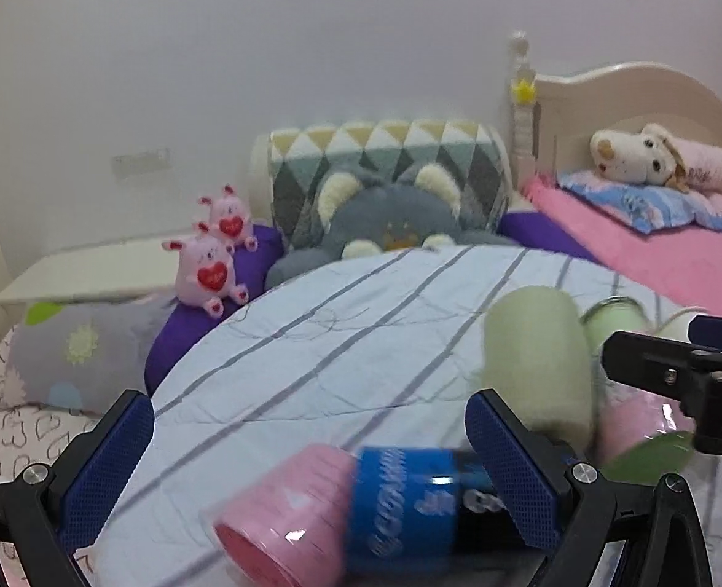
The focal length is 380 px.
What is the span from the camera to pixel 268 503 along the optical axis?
0.429 feet

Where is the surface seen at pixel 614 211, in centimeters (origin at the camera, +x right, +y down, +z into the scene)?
(72.3, -21.7, 87.7)

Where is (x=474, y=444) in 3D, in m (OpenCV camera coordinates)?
(0.036, 0.047, 0.108)

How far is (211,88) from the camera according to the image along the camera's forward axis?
97.1 centimetres

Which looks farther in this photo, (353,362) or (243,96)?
(243,96)

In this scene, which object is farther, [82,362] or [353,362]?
[82,362]

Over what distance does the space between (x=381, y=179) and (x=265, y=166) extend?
1.059ft

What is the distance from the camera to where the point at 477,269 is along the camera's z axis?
0.410m

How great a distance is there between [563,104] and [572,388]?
120.4cm

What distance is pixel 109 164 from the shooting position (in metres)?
1.055

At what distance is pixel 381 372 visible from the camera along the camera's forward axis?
28.2cm

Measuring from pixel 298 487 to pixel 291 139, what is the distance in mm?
1010

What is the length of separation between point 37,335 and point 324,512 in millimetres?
1073

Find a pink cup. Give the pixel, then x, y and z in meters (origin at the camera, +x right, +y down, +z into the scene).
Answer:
[285,523], at (-0.026, 0.088, 0.123)

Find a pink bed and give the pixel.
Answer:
[684,247]

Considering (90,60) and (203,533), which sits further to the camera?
(90,60)

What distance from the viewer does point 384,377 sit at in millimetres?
277

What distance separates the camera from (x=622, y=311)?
0.224m

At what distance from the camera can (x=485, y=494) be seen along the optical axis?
0.132 m

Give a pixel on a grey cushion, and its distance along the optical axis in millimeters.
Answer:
(389,222), 860 millimeters
